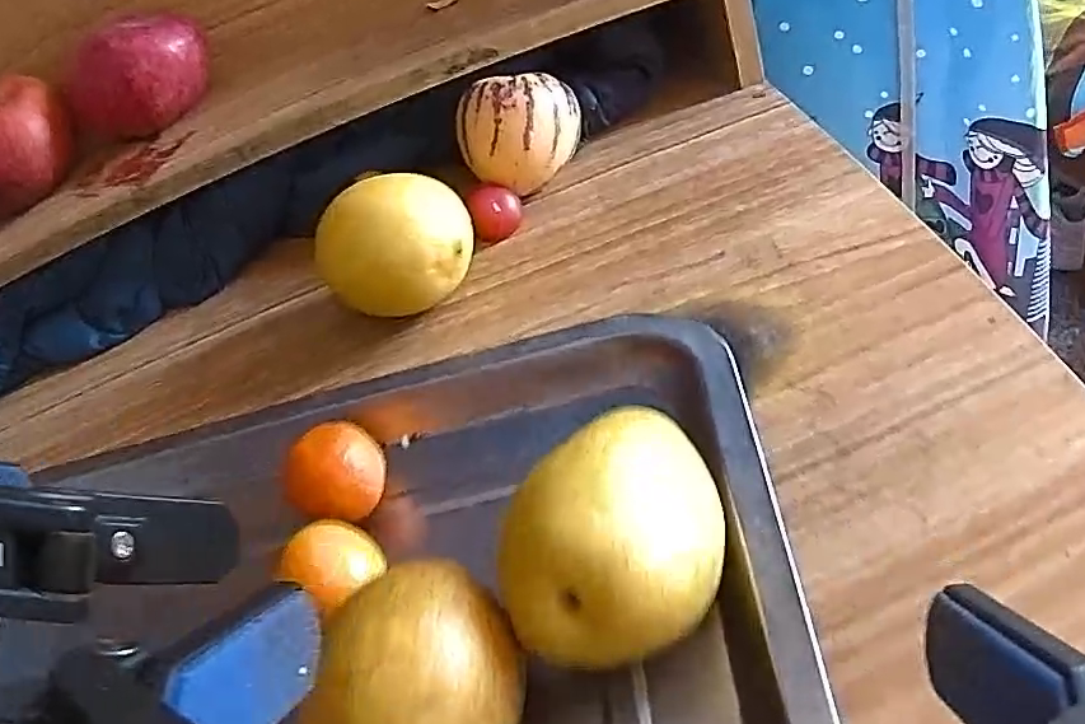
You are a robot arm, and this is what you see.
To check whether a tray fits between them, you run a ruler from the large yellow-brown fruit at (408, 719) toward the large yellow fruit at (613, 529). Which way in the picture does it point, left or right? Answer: right
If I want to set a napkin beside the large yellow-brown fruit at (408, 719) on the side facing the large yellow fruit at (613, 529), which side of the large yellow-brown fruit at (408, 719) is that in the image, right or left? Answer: right
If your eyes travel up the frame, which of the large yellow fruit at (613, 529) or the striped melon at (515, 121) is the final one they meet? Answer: the striped melon
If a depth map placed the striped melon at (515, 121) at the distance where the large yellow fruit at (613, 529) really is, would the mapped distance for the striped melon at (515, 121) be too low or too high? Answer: too low
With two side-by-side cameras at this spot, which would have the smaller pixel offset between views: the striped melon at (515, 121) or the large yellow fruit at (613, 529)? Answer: the striped melon
